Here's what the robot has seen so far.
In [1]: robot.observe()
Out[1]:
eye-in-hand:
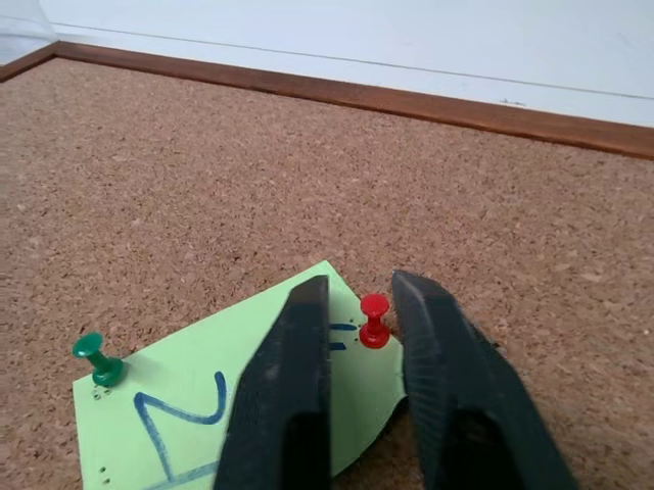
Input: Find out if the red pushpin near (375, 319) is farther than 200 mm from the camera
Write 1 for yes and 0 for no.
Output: 0
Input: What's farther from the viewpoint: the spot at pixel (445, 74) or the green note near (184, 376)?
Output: the spot at pixel (445, 74)
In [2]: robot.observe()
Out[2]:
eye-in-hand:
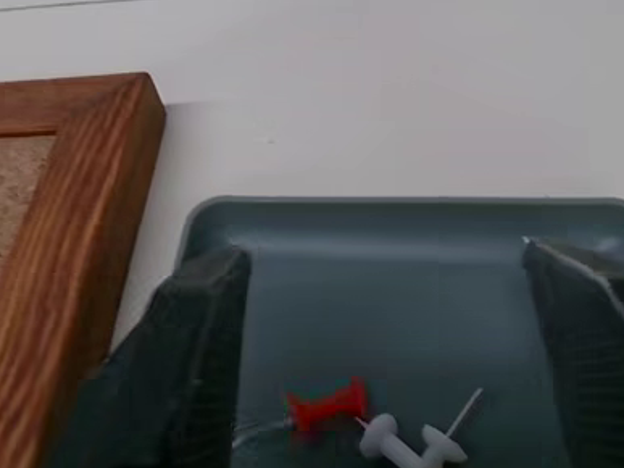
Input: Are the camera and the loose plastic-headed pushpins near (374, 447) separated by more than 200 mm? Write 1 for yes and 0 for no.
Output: 0
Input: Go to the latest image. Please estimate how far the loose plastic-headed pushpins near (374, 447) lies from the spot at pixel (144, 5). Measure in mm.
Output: 159 mm
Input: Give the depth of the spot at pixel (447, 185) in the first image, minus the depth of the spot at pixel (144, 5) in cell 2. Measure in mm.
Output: -65 mm
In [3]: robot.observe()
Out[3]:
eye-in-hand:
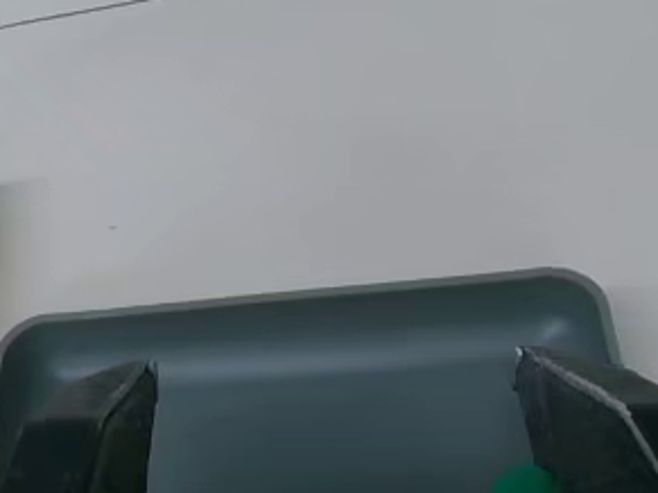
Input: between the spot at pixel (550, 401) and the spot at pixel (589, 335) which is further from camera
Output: the spot at pixel (589, 335)
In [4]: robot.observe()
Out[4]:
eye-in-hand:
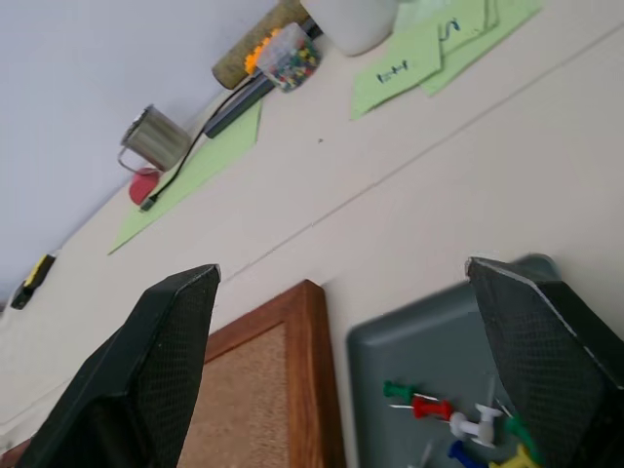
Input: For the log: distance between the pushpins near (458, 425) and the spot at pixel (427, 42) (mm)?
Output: 263 mm
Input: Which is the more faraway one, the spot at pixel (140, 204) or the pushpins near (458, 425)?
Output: the spot at pixel (140, 204)
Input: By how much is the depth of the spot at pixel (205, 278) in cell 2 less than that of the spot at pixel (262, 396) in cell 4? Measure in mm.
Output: 103 mm
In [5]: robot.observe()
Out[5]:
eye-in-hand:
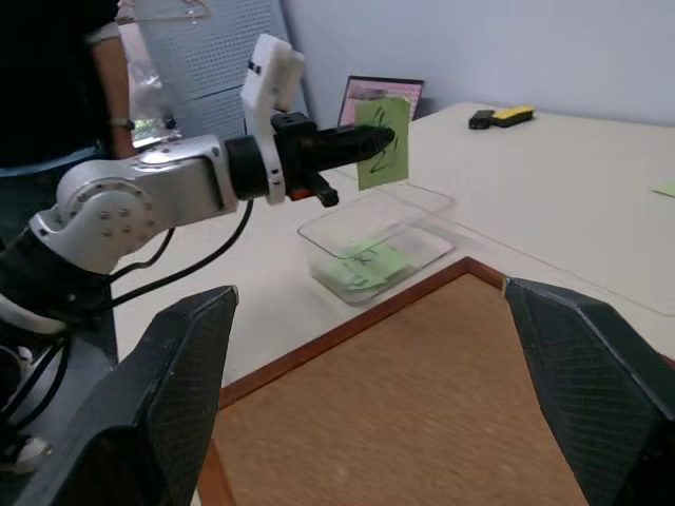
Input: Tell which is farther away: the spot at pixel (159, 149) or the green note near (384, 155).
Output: the green note near (384, 155)
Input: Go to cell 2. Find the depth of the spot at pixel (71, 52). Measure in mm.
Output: 195 mm
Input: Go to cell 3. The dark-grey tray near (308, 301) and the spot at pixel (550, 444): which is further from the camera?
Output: the dark-grey tray near (308, 301)
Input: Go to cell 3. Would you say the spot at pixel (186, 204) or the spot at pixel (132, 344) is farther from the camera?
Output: the spot at pixel (186, 204)
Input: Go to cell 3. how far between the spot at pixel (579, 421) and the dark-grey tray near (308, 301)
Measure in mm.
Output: 59 mm
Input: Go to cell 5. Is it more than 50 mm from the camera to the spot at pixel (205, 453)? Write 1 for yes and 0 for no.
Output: 1
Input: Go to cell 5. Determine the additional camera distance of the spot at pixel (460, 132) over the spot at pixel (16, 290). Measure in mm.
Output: 504 mm
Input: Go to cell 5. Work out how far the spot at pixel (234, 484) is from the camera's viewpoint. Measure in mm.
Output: 254 mm
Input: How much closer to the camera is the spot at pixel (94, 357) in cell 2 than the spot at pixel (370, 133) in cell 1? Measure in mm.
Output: 42 mm
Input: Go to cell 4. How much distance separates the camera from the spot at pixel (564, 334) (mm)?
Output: 64 mm
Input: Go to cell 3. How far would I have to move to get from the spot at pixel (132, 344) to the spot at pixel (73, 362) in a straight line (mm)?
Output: 10 mm
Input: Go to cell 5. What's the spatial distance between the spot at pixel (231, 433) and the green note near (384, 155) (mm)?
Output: 236 mm
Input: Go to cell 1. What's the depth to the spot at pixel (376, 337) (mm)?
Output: 99 mm
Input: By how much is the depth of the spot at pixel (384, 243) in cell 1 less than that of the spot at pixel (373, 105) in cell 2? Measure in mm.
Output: 43 mm
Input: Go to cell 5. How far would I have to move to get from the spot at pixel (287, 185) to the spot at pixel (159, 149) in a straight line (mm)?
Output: 91 mm
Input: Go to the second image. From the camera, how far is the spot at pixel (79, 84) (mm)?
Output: 160 mm
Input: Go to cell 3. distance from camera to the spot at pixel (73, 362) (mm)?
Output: 140 mm
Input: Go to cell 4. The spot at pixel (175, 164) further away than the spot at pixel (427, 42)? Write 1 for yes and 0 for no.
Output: 1
